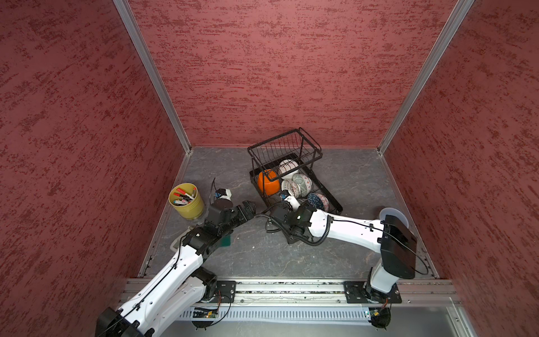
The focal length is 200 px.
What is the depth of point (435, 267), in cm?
85.7
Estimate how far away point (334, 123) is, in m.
1.130
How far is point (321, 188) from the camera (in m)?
1.001
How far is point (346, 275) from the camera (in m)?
0.797
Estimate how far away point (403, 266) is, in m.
0.453
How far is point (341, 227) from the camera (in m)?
0.485
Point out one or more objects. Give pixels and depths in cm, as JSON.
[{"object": "grey green patterned bowl", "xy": [305, 183], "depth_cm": 93.5}, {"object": "orange plastic bowl", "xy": [268, 183], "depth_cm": 95.1}, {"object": "white ceramic bowl", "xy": [288, 168], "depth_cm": 81.3}, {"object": "green sponge cloth", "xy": [226, 240], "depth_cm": 87.9}, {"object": "aluminium front rail", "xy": [302, 292], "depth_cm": 76.2}]
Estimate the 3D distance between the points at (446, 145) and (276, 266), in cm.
83.1
